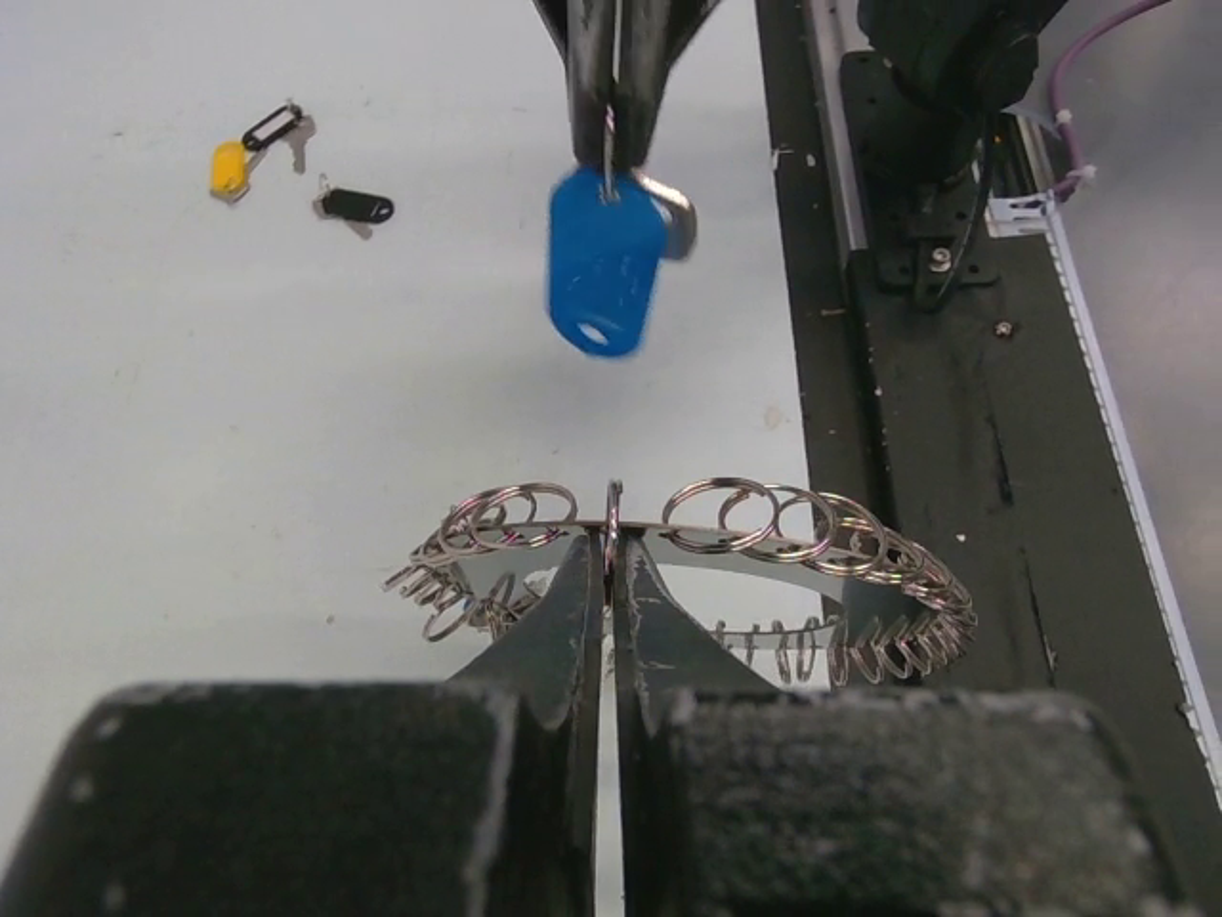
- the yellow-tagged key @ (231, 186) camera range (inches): 20
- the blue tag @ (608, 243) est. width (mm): 18
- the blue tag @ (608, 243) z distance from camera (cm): 12
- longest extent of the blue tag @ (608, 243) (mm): 25
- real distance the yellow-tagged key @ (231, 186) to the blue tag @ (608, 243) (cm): 48
